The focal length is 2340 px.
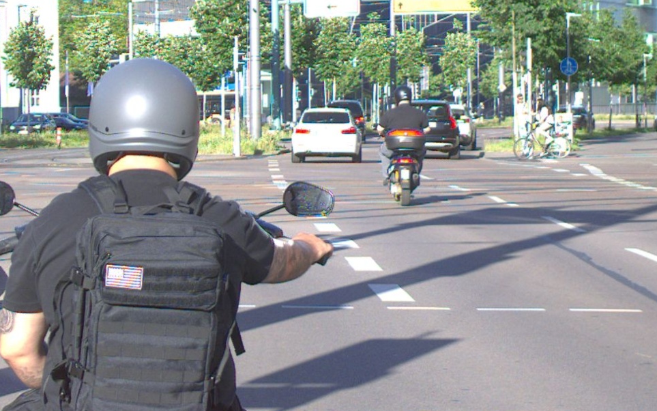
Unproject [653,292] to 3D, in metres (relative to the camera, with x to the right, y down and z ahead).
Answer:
(2.62, 0.69, 19.04)

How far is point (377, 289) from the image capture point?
61.8ft

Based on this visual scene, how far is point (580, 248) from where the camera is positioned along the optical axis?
23.7 m

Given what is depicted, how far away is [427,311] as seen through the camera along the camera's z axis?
17.1 meters

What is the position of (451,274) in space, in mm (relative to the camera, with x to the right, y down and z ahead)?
(1069, 598, 20384)

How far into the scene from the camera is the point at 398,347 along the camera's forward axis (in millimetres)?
14569

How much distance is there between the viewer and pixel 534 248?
24.0 m

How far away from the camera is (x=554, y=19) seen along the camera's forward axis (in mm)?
74823

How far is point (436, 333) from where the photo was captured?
1552 cm

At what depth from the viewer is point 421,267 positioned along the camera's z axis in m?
21.3

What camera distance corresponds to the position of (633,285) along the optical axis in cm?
1989

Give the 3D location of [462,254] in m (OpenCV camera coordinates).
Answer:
(1.28, 0.47, 22.61)
